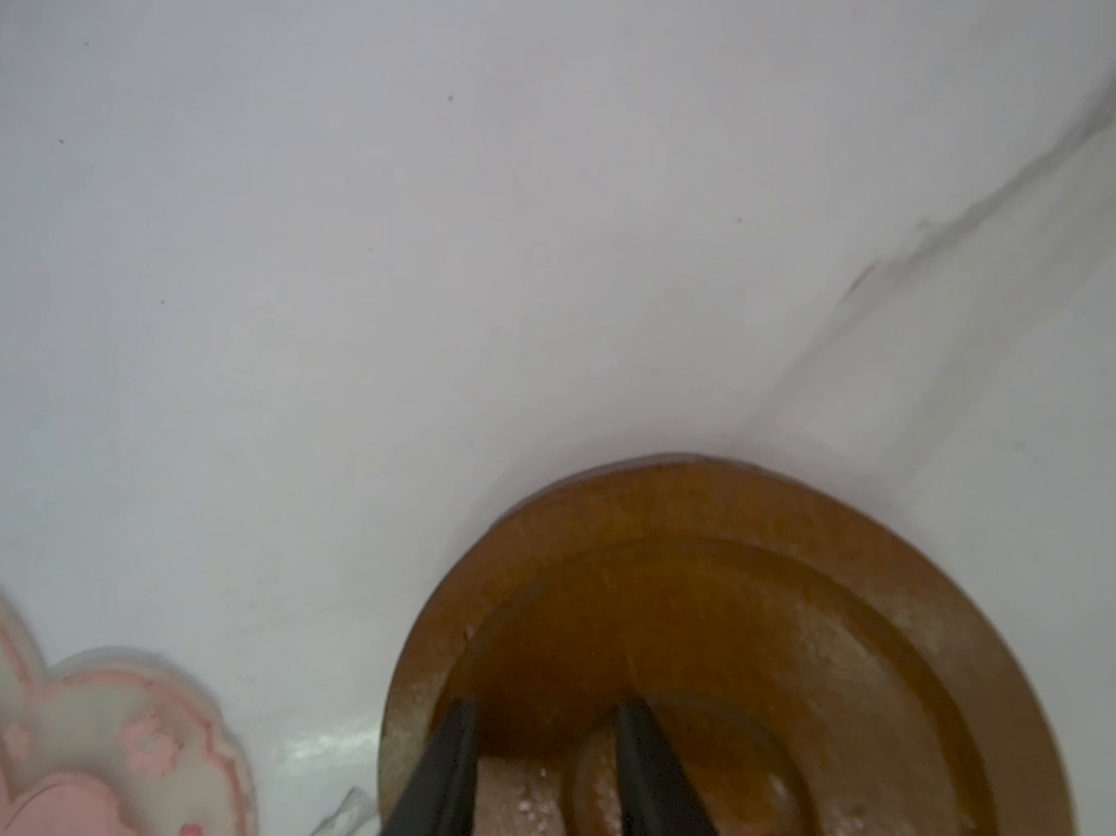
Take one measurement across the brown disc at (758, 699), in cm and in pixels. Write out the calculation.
Physical span: about 9.9 cm
Edges: (387, 699), (1034, 699)
Span in pixels = 1034 - 387 = 647 px
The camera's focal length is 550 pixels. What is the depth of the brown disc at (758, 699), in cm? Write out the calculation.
Distance = focal length * physical span / span in pixels = 550 * 9.9 / 647 = 8.4 cm
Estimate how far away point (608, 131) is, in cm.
9.8
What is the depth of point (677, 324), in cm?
9.7
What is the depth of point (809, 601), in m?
0.083
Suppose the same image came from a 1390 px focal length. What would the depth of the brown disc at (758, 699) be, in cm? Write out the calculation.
Distance = focal length * physical span / span in pixels = 1390 * 9.9 / 647 = 21.3 cm
